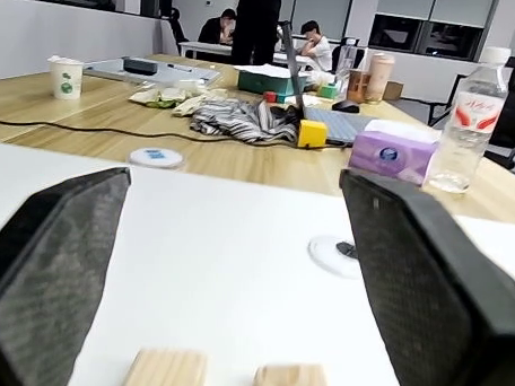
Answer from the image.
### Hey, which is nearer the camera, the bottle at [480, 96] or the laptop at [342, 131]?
The bottle

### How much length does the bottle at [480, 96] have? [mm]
224 mm

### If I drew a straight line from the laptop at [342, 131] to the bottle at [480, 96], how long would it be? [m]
0.290 m

